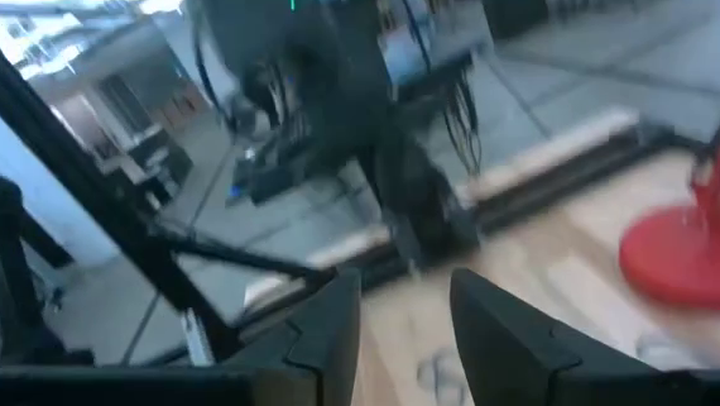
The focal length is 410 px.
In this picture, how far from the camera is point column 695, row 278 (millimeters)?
379 mm
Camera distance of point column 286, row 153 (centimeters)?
35.2 cm
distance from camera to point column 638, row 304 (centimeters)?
41.2 cm
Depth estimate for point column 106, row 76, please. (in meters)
4.283 m
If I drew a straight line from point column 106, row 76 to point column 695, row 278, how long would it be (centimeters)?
507.2 cm
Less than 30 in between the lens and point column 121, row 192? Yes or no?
yes
